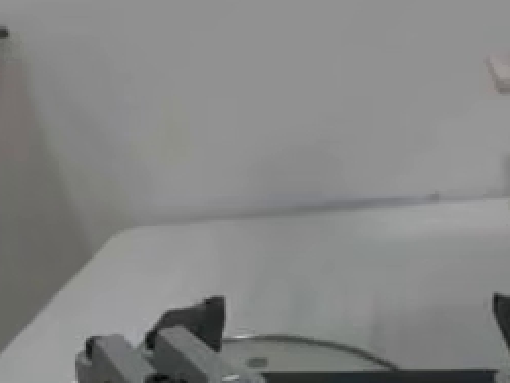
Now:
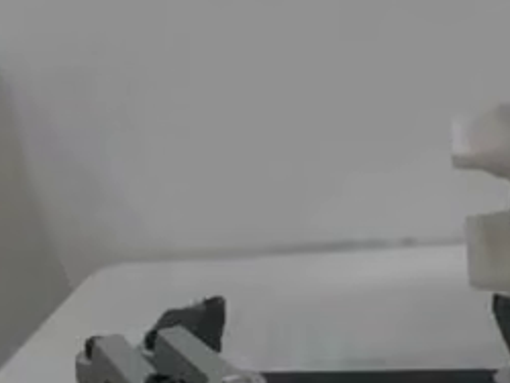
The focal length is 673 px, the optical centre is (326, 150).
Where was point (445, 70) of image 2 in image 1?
[468, 18]
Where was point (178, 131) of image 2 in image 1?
[194, 88]
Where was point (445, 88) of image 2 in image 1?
[468, 37]
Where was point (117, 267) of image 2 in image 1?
[136, 229]
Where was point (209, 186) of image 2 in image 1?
[227, 144]
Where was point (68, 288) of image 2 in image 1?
[87, 252]
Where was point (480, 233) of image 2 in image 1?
out of view
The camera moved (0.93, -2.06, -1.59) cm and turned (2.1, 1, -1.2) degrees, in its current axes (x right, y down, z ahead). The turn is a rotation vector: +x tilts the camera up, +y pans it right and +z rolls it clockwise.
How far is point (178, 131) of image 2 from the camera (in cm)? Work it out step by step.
In image 1: (194, 88)
Lens distortion: small
Without the rotation = (194, 88) rotated by (-2.1, -1, 1.2) degrees = (183, 110)
Parallax in y = 110 - 131 = -21 px
Pixels from centre = 110 - 150 = -40 px
Depth = (focal length · move down - pixels from centre · move ahead) / parallax = (673 · (-2.06) - (-40) · (-1.59)) / (-21) = (-1386.38 - 63.6) / (-21) = -1449.98 / (-21) = 69.0 cm
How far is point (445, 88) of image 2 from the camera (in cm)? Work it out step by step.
In image 1: (468, 37)
Lens distortion: small
Without the rotation = (468, 37) rotated by (-2.1, -1, 1.2) degrees = (457, 65)
Parallax in y = 65 - 88 = -23 px
Pixels from centre = 65 - 150 = -85 px
Depth = (focal length · move down - pixels from centre · move ahead) / parallax = (673 · (-2.06) - (-85) · (-1.59)) / (-23) = (-1386.38 - 135.15) / (-23) = -1521.53 / (-23) = 66.2 cm
